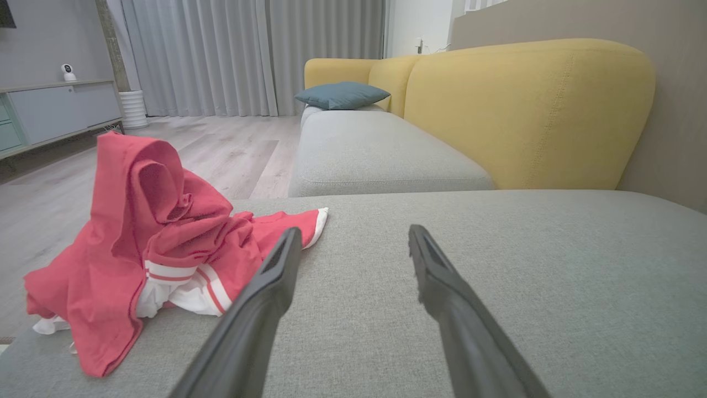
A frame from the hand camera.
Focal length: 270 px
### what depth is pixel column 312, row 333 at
About 235 mm

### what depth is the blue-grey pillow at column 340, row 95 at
About 1665 mm

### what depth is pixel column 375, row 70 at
About 2411 mm

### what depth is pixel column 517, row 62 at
About 710 mm

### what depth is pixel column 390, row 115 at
About 1510 mm

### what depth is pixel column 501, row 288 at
About 279 mm

